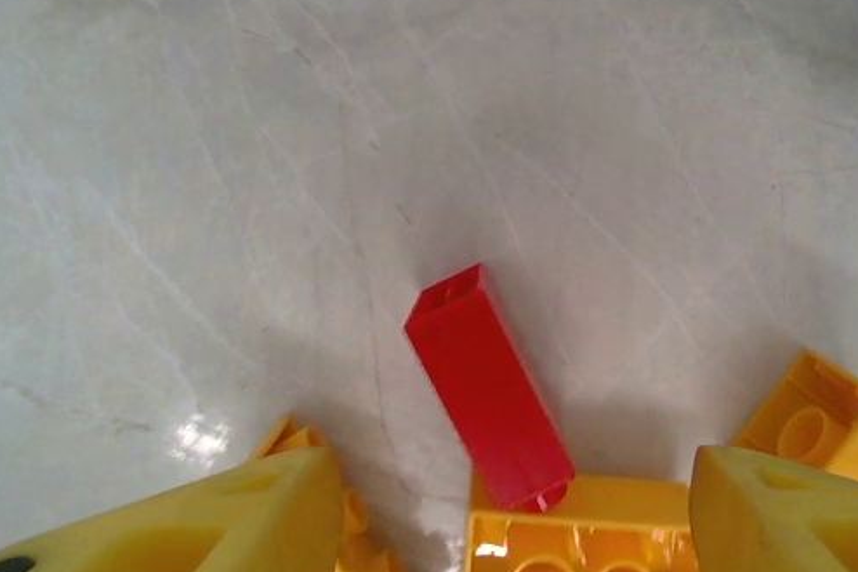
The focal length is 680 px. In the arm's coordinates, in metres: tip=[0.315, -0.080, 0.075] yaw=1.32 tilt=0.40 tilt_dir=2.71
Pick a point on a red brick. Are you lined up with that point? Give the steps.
Red brick: at (485, 390)
Going straight down, the gripper lands at: (502, 419)
Offset right in the image ≈ -0.002 m
Offset up in the image ≈ 0.006 m
Image right, in the arm's axes = (cos(yaw), sin(yaw)) = (cos(1.32), sin(1.32)) = (0.248, 0.969)
Image up, in the arm's axes = (-sin(yaw), cos(yaw)) = (-0.969, 0.248)
Move = offset right · image right + offset up · image up = -0.002 · (0.248, 0.969) + 0.006 · (-0.969, 0.248) = (-0.006, 0.000) m
Goal = tip + move = (0.315, -0.080) + (-0.006, 0.000) = (0.309, -0.080) m
Distance to move = √((-0.006)² + 0.000²) = 0.006 m
Lined up (within 0.02 m)? 0.006 < 0.02, so yes
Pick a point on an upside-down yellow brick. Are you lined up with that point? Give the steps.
Upside-down yellow brick: at (582, 564)
Going straight down, the gripper lands at: (502, 419)
Offset right in the image ≈ 0.017 m
Offset up in the image ≈ -0.033 m
Image right, in the arm's axes = (cos(yaw), sin(yaw)) = (cos(1.32), sin(1.32)) = (0.248, 0.969)
Image up, in the arm's axes = (-sin(yaw), cos(yaw)) = (-0.969, 0.248)
Move = offset right · image right + offset up · image up = 0.017 · (0.248, 0.969) + (-0.033) · (-0.969, 0.248) = (0.036, 0.008) m
Goal = tip + move = (0.315, -0.080) + (0.036, 0.008) = (0.351, -0.072) m
Distance to move = √(0.036² + 0.008²) = 0.037 m
Lined up (within 0.02 m)? 0.037 ≥ 0.02, so no
